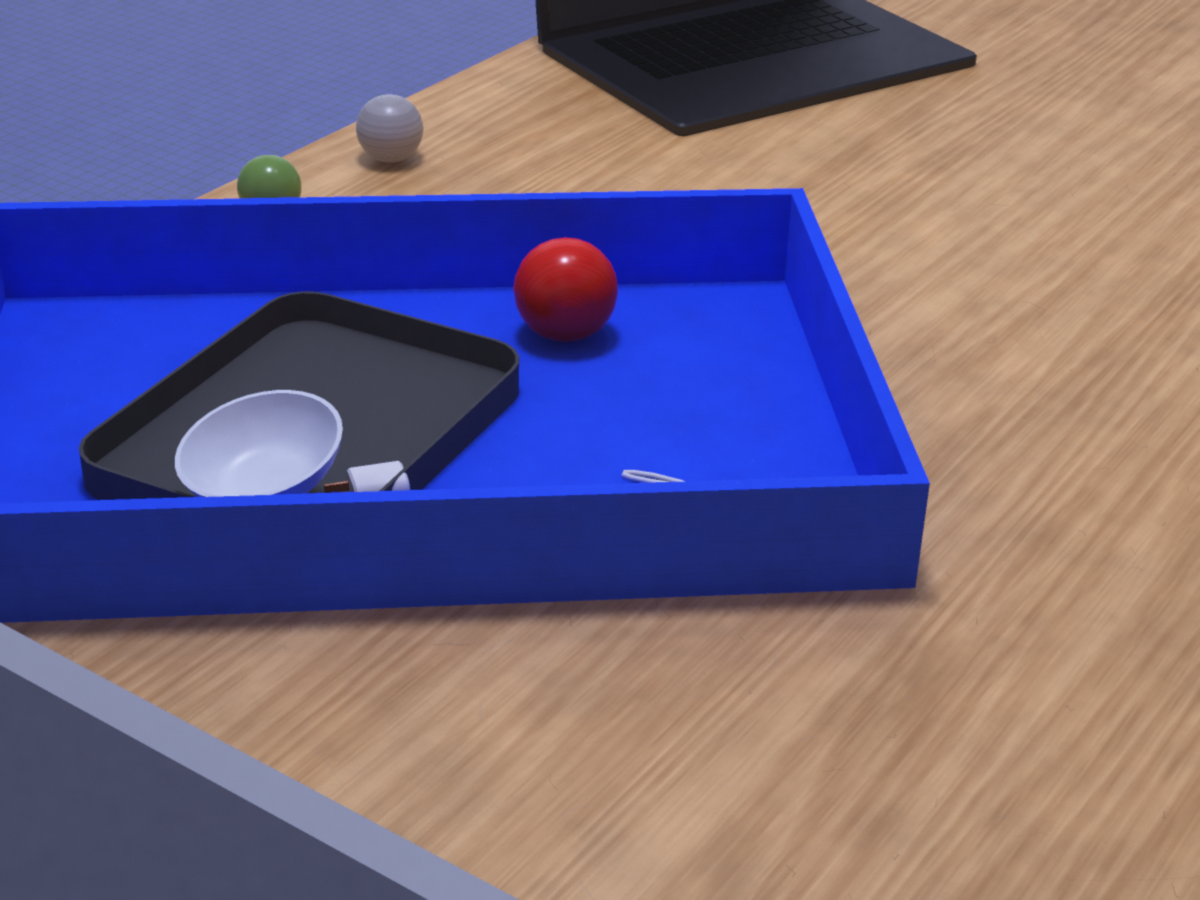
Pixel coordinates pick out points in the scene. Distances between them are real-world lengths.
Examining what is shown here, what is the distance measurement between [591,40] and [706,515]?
0.88 meters

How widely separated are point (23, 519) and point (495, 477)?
305 mm

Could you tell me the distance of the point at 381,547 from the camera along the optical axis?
3.684 ft

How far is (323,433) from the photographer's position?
1208mm

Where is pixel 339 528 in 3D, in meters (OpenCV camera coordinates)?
(-0.147, 0.044, 1.113)

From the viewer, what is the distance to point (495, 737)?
1.05 m

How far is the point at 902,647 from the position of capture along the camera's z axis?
1127 mm

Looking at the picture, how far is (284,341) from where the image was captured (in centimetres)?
139.6

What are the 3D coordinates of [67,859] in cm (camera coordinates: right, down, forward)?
(-24.0, 18.5, 88.8)

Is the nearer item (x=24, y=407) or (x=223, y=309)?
(x=24, y=407)

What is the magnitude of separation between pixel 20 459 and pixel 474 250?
0.38m

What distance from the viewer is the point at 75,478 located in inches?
49.10

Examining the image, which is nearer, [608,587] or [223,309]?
[608,587]

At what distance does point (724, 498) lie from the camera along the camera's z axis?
112.8 cm

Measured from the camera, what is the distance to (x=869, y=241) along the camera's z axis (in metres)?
1.57

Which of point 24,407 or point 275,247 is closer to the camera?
point 24,407

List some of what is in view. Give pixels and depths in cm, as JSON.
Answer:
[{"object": "laptop", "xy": [738, 54], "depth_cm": 186.7}]

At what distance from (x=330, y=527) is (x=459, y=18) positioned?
3.43m
